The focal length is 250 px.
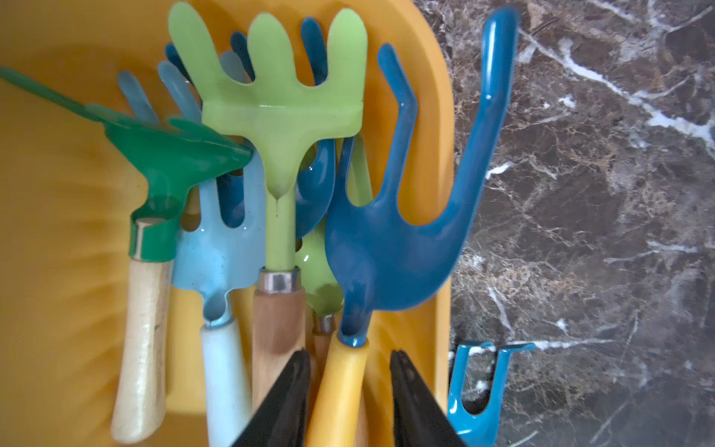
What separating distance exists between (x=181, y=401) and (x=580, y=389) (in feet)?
0.895

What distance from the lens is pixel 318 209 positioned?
0.118 metres

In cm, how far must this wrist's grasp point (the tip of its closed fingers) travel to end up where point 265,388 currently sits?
3.8

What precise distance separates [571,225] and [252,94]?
21.2 centimetres

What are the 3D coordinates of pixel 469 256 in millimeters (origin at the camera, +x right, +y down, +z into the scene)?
(77, 21, 164)

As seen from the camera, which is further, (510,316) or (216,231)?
(510,316)

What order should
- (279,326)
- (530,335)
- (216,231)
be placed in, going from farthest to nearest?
(530,335) → (216,231) → (279,326)

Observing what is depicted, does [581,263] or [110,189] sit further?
[581,263]

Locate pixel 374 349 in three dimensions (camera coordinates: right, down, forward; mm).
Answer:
(14, 72, 151)

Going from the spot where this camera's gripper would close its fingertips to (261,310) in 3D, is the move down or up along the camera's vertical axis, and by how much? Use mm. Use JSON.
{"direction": "up", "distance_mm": 18}

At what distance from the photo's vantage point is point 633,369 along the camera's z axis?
191 millimetres

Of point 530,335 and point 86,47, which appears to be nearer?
point 86,47

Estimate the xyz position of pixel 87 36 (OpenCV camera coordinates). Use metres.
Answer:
(-0.104, -0.068, 0.098)

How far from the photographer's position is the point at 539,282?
0.568 ft

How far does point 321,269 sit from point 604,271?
20.4 centimetres

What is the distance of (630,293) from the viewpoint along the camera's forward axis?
0.185 metres

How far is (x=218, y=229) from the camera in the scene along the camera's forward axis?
12.3 centimetres

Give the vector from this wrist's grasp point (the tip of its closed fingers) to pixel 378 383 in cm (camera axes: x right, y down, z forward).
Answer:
(1.6, 3.9, 5.2)

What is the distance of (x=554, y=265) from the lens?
174mm

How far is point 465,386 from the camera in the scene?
6.74 inches

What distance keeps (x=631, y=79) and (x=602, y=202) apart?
80 millimetres

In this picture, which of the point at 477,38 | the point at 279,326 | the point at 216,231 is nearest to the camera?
the point at 279,326

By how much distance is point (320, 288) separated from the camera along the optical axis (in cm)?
13.4

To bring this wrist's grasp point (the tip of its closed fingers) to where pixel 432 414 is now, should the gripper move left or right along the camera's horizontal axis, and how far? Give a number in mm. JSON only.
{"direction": "right", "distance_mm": 21}

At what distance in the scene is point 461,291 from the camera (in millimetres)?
165

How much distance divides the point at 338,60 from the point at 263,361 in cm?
11.6

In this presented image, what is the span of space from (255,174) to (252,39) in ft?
0.167
